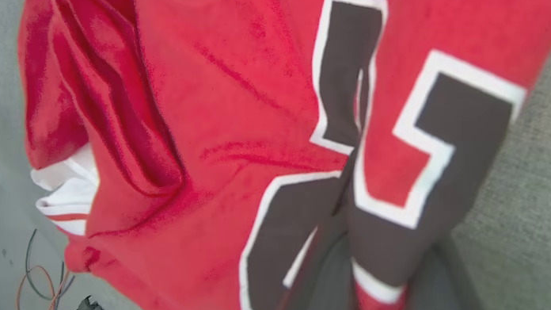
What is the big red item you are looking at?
It is a piece of red cloth that looks like a sports jersey.
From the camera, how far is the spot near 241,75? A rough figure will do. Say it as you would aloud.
five inches
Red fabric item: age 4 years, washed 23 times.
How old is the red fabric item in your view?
The red fabric item is 4 years old.
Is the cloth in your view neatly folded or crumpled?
Loosely crumpled
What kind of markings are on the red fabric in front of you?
It has large black shapes outlined in white.
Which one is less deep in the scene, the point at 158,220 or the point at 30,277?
the point at 158,220
